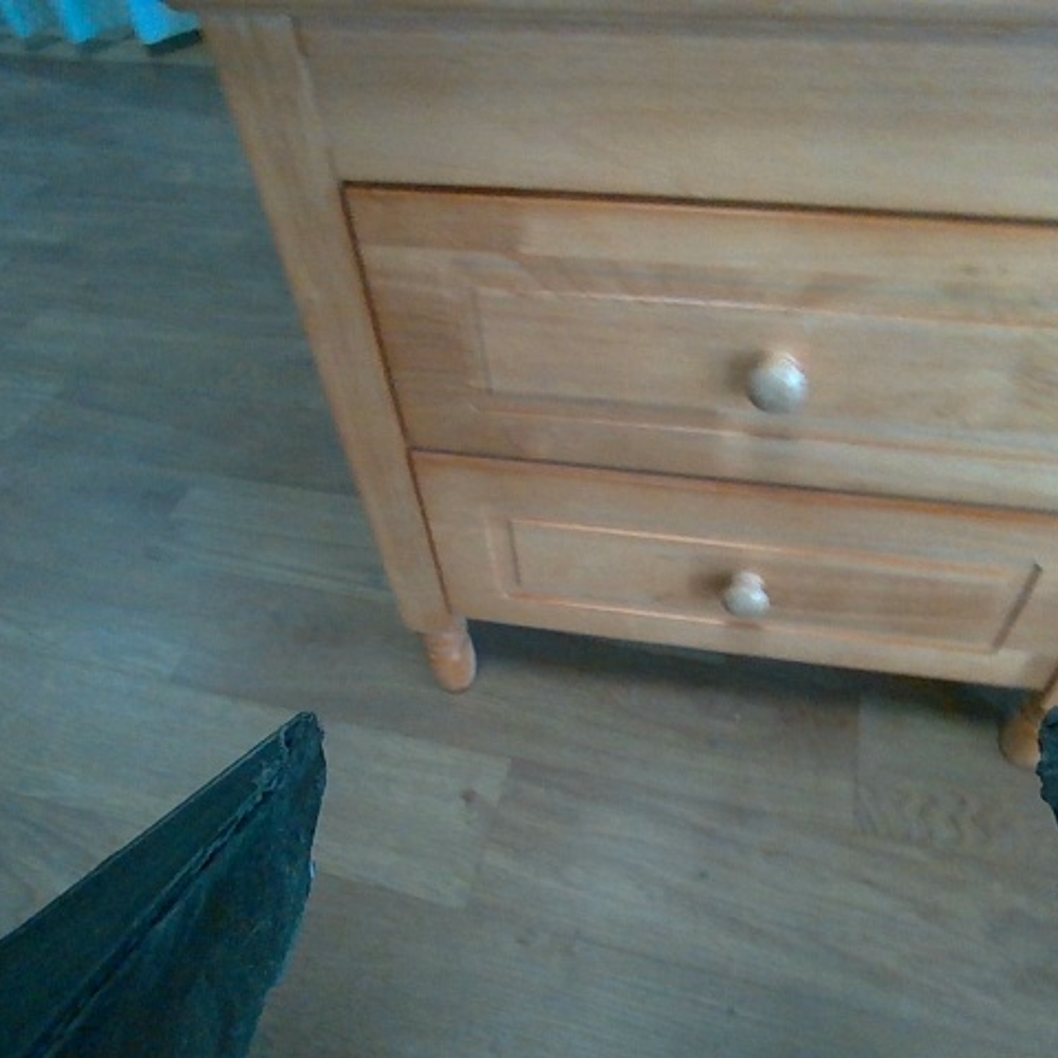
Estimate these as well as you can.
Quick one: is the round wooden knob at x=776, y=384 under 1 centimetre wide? No.
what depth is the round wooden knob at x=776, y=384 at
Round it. About 37 centimetres from the camera.
